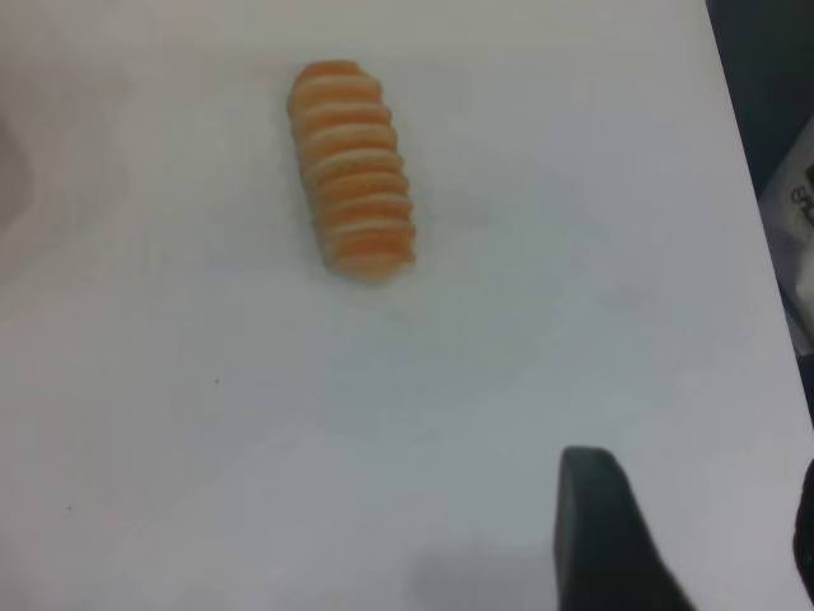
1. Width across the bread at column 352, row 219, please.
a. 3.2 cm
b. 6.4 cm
b
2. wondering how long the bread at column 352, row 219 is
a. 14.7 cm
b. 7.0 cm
a
